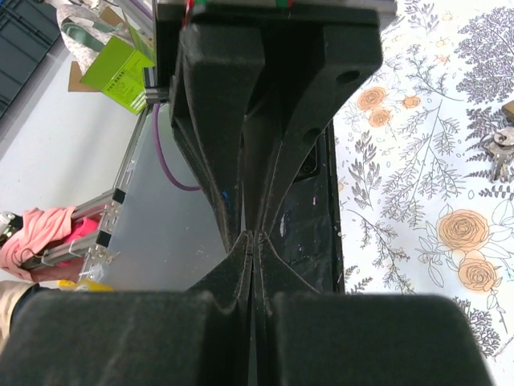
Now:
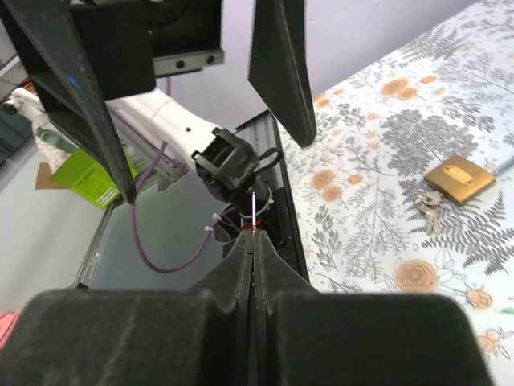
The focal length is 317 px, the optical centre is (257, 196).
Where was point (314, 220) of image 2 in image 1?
[354, 148]
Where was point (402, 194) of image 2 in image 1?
[468, 126]
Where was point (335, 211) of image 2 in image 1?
[380, 140]
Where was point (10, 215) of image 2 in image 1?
[58, 113]
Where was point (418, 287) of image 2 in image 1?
[463, 242]
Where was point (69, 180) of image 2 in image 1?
[100, 82]
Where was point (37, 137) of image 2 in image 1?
[63, 33]
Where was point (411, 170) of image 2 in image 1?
[487, 95]
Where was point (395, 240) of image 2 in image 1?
[447, 183]
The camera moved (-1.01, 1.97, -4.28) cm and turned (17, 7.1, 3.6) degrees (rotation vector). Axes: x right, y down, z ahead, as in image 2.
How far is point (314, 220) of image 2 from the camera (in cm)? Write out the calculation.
Same point in image 1: (354, 148)
Lens distortion: small
Corrected for the turn = (354, 148) rotated by (-17, -7.1, -3.6) degrees = (312, 238)
Shift in y = 238 - 220 = 18 px
Pixels from centre = 238 - 196 = 42 px
Depth = (focal length · move down - pixels from centre · move ahead) / shift = (317 · 1.97 - 42 · (-4.28)) / 18 = (624.49 - (-179.76)) / 18 = 804.25 / 18 = 44.7 cm
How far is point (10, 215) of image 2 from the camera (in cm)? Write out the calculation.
Same point in image 1: (58, 113)
Lens distortion: small
Corrected for the turn = (58, 113) rotated by (-17, -7.1, -3.6) degrees = (3, 220)
Shift in x = 3 - 10 = -7 px, too small to triangulate
Estimated depth ≈ 204.1 cm
